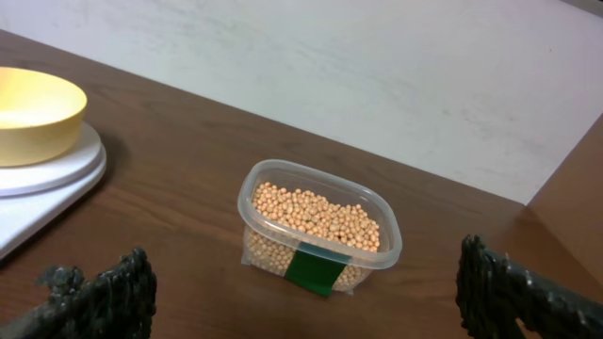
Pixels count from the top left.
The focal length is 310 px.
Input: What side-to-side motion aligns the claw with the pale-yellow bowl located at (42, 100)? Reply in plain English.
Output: Laterally, the pale-yellow bowl lies away from the gripper tips by 0.266 metres left.
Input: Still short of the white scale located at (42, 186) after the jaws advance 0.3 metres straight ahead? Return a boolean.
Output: false
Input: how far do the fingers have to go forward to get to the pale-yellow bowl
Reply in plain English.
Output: The gripper's remaining advance to be level with the pale-yellow bowl is 0.240 metres.
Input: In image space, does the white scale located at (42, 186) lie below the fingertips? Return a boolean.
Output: False.
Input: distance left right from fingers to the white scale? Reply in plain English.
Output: The lateral move that lines the hand up with the white scale is 0.222 metres left.
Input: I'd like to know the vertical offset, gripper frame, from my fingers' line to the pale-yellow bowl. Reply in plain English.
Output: In the gripper frame, the vertical correction needed to align with the pale-yellow bowl is 0.005 metres up.
